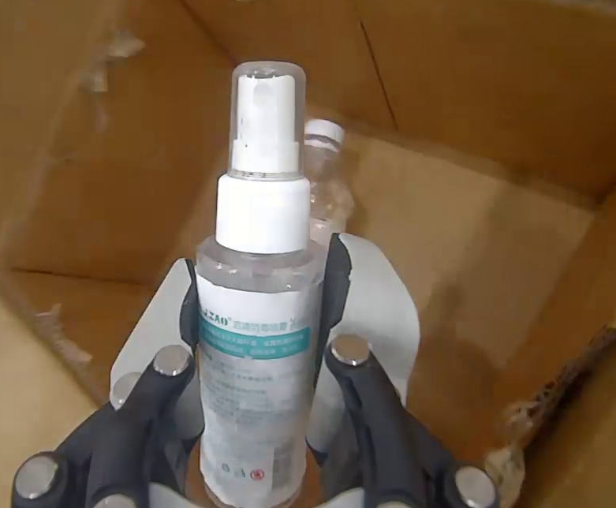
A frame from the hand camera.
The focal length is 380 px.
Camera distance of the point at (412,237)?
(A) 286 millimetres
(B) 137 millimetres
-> A
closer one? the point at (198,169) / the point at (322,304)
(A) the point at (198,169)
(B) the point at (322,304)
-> B
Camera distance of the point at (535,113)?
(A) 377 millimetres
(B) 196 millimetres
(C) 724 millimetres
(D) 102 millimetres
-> B
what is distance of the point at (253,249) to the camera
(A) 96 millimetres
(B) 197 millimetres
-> A
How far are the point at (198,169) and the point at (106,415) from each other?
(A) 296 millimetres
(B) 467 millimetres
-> A
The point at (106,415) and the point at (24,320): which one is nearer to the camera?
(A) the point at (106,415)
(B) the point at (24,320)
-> A
